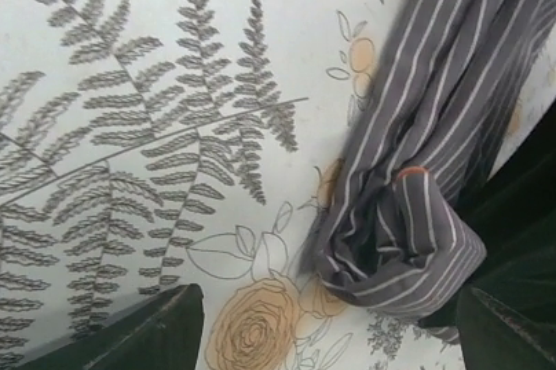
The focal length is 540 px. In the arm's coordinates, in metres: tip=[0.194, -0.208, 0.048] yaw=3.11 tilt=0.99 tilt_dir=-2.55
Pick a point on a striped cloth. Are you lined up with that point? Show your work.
Striped cloth: pixel (397, 252)
Going straight down, the gripper lands at: (252, 269)
Gap right in the image ≈ 0.040 m
Gap up in the image ≈ 0.000 m
Image right, in the arm's axes = (cos(yaw), sin(yaw)) = (cos(3.11), sin(3.11)) = (-1.000, 0.032)
Image up, in the arm's axes = (-sin(yaw), cos(yaw)) = (-0.032, -1.000)
Move = gap right × image right + gap up × image up = 0.040 × (-1.000, 0.032) + 0.000 × (-0.032, -1.000) = (-0.040, 0.001) m
New position = tip + move = (0.194, -0.208) + (-0.040, 0.001) = (0.154, -0.207) m
Distance to move = √((-0.040)² + 0.001²) = 0.040 m
Lined up (within 0.02 m)? 0.040 ≥ 0.02, so no
